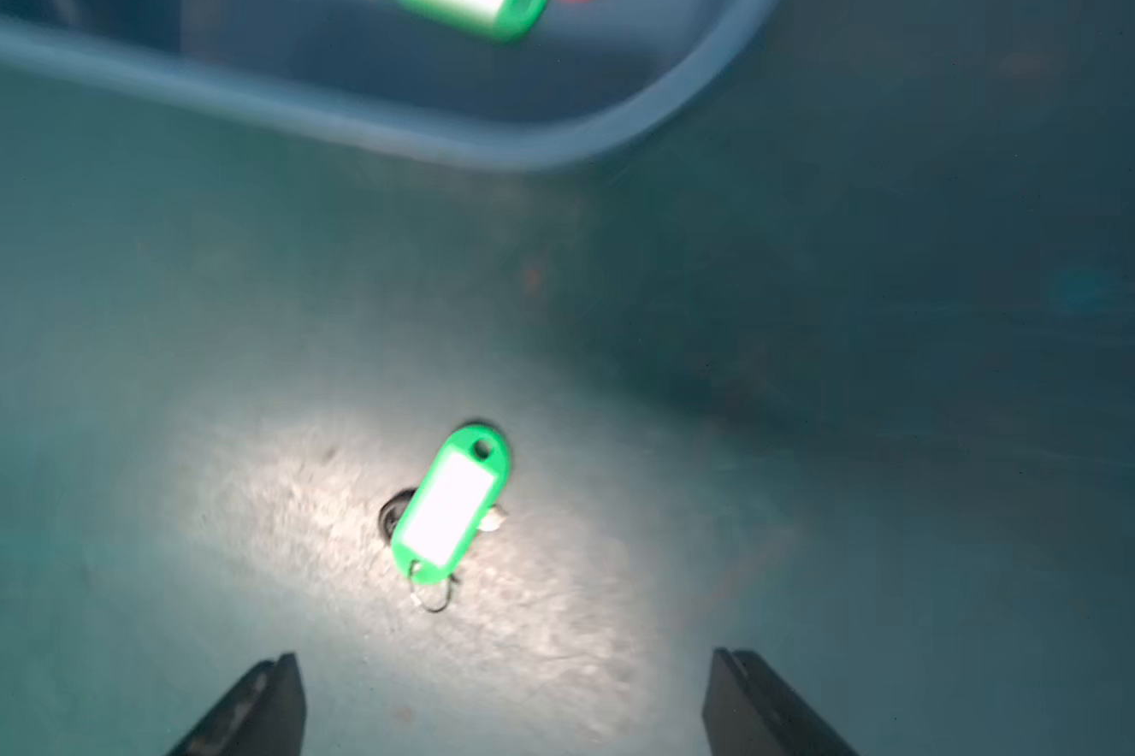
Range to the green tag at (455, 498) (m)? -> Approx. 0.182 m.
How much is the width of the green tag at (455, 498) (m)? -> Approx. 0.022 m.
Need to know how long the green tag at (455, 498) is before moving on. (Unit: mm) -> Approx. 50 mm.
